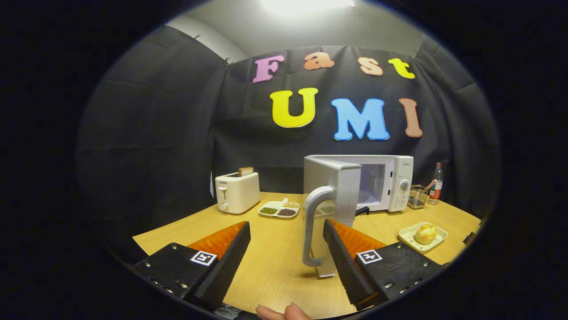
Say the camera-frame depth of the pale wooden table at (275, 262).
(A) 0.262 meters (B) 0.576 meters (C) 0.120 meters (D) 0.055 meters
A

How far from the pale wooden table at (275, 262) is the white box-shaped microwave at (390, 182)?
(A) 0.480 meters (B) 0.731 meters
A

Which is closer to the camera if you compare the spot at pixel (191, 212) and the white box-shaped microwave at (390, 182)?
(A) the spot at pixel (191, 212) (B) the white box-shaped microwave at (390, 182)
B

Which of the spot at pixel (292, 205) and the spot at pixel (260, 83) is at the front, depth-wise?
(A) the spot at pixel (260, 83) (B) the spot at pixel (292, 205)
B

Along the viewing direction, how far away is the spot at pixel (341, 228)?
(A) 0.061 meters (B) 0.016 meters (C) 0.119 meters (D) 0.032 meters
C

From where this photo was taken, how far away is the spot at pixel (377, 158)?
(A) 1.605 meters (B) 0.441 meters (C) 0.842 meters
B

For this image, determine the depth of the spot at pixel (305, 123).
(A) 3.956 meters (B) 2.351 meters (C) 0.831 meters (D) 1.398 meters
C

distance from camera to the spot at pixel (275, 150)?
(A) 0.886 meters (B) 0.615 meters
A

